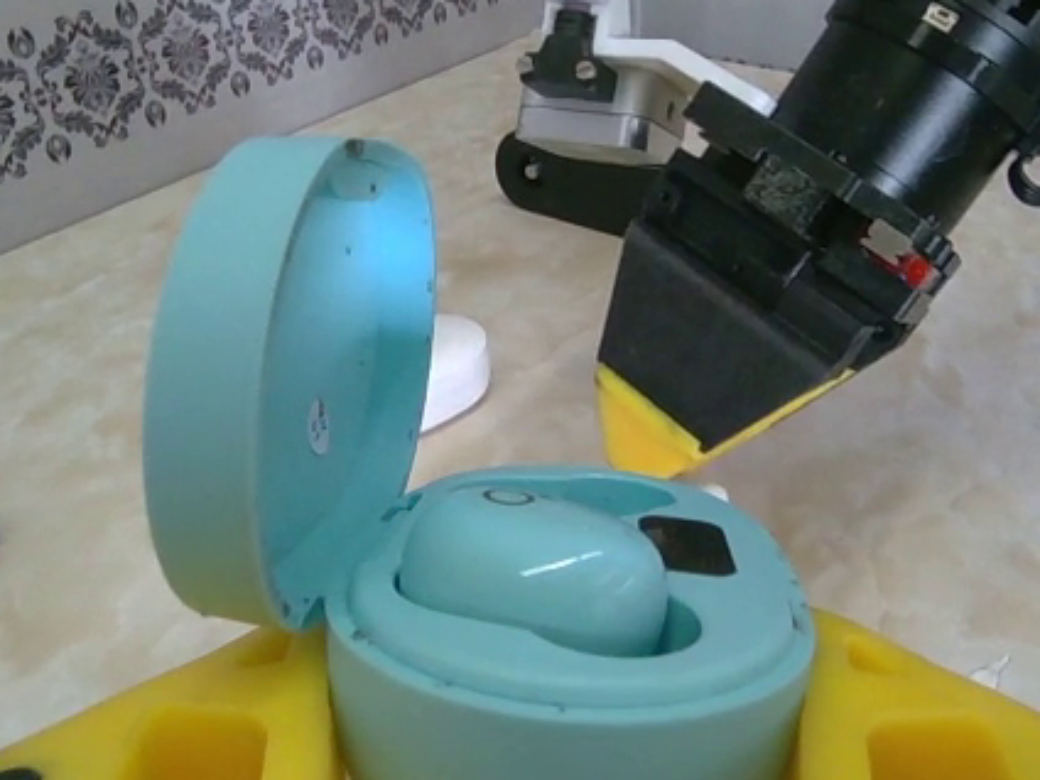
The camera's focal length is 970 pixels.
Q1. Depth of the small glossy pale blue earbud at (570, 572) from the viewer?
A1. Somewhere near 7.0 cm.

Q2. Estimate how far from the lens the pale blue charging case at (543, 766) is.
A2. That's 6.2 cm.

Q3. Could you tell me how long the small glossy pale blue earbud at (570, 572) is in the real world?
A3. Looks like 2.1 cm.

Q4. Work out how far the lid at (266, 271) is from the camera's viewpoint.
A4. Estimated at 6.3 cm.

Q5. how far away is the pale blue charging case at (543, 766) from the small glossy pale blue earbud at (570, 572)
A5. approx 1.4 cm

